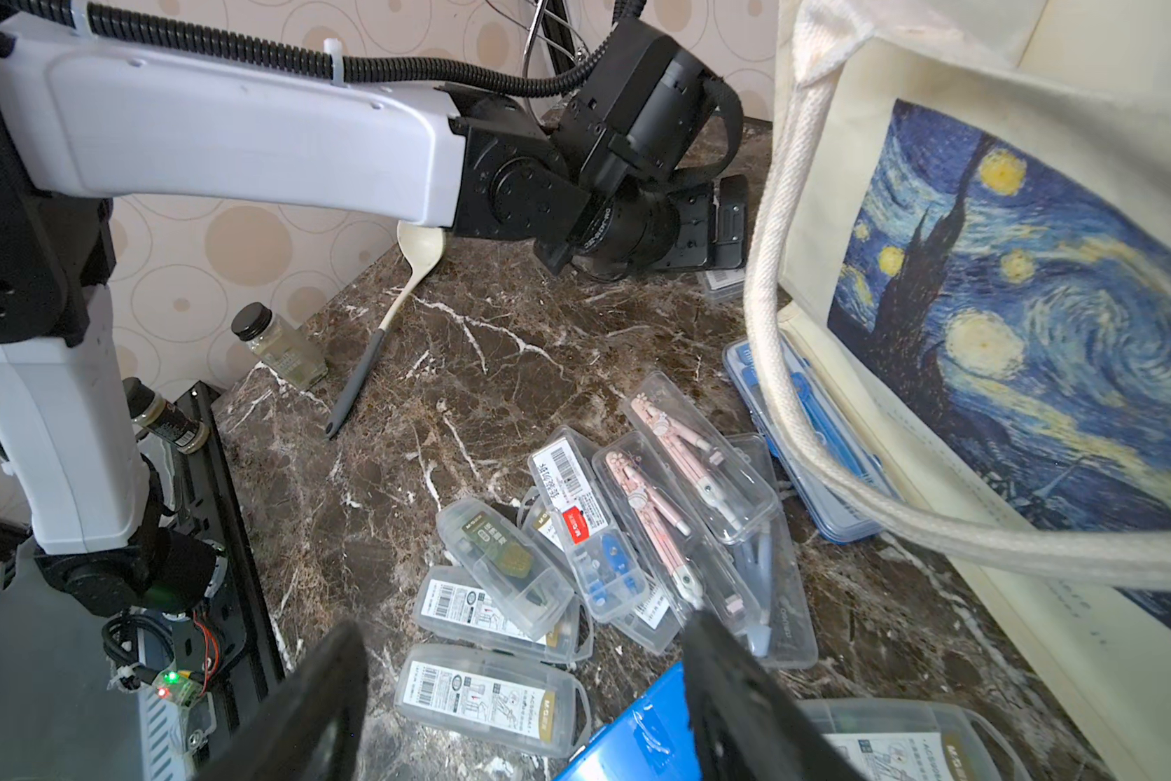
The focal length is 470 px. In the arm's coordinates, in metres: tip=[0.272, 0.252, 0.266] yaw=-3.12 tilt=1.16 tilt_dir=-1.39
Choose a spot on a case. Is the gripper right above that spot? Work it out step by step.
Case: pixel (503, 699)
Where the gripper would land: (658, 724)
Gap right in the image ≈ -0.098 m
Gap up in the image ≈ 0.014 m
Image right, in the arm's axes = (cos(yaw), sin(yaw)) = (cos(-3.12), sin(-3.12)) = (-1.000, -0.022)
Image up, in the arm's axes = (-sin(yaw), cos(yaw)) = (0.022, -1.000)
Move = gap right · image right + gap up · image up = -0.098 · (-1.000, -0.022) + 0.014 · (0.022, -1.000) = (0.098, -0.012) m
Target = tip + move = (0.272, 0.252) + (0.098, -0.012) = (0.370, 0.240) m
Length of the move = √(0.098² + (-0.012)²) = 0.099 m
Lined up (within 0.02 m)? 0.099 ≥ 0.02, so no
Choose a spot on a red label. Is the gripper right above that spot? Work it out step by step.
Red label: pixel (578, 527)
Where the gripper would land: (658, 724)
Gap right in the image ≈ -0.037 m
Gap up in the image ≈ 0.106 m
Image right, in the arm's axes = (cos(yaw), sin(yaw)) = (cos(-3.12), sin(-3.12)) = (-1.000, -0.022)
Image up, in the arm's axes = (-sin(yaw), cos(yaw)) = (0.022, -1.000)
Move = gap right · image right + gap up · image up = -0.037 · (-1.000, -0.022) + 0.106 · (0.022, -1.000) = (0.039, -0.105) m
Target = tip + move = (0.272, 0.252) + (0.039, -0.105) = (0.311, 0.147) m
Length of the move = √(0.039² + (-0.105)²) = 0.112 m
Lined up (within 0.02 m)? 0.112 ≥ 0.02, so no
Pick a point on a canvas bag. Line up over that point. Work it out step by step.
Canvas bag: pixel (896, 86)
Where the gripper would land: (658, 724)
Gap right in the image ≈ 0.154 m
Gap up in the image ≈ 0.197 m
Image right, in the arm's axes = (cos(yaw), sin(yaw)) = (cos(-3.12), sin(-3.12)) = (-1.000, -0.022)
Image up, in the arm's axes = (-sin(yaw), cos(yaw)) = (0.022, -1.000)
Move = gap right · image right + gap up · image up = 0.154 · (-1.000, -0.022) + 0.197 · (0.022, -1.000) = (-0.150, -0.200) m
Target = tip + move = (0.272, 0.252) + (-0.150, -0.200) = (0.122, 0.052) m
Length of the move = √((-0.150)² + (-0.200)²) = 0.250 m
Lined up to begin with (within 0.02 m)? 0.250 ≥ 0.02, so no
